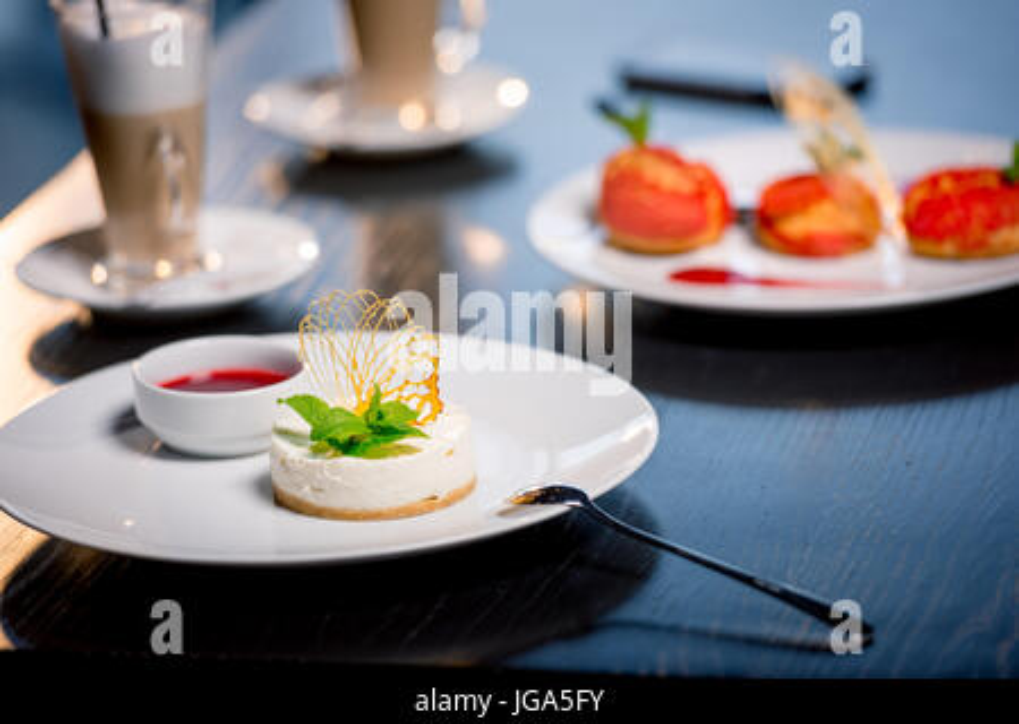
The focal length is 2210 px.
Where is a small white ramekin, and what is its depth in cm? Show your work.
Location: (211, 408)
Edge pixels: (134, 403), (293, 385)
Size in the image = sqrt((293 - 134)^2 + (403 - 385)^2) = 160 px
True size ≈ 6.2 cm
Depth = focal length * true size / size in the image = 2210 * 6.2 / 160 = 85.6 cm
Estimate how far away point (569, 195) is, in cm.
116.1
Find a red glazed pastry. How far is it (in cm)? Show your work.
Location: (660, 197)
Edge pixels: (610, 159), (716, 240)
Size in the image = sqrt((716 - 610)^2 + (240 - 159)^2) = 133 px
True size ≈ 6.6 cm
Depth = focal length * true size / size in the image = 2210 * 6.6 / 133 = 109.7 cm
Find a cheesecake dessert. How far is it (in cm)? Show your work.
Location: (370, 419)
Edge pixels: (354, 295), (381, 519)
Size in the image = sqrt((381 - 354)^2 + (519 - 295)^2) = 226 px
True size ≈ 8.4 cm
Depth = focal length * true size / size in the image = 2210 * 8.4 / 226 = 82.1 cm
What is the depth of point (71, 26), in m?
1.043
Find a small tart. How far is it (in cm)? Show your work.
Location: (374, 476)
Edge pixels: (272, 478), (472, 467)
Size in the image = sqrt((472 - 272)^2 + (478 - 467)^2) = 200 px
True size ≈ 7.4 cm
Depth = focal length * true size / size in the image = 2210 * 7.4 / 200 = 81.8 cm
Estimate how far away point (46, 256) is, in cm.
108.3
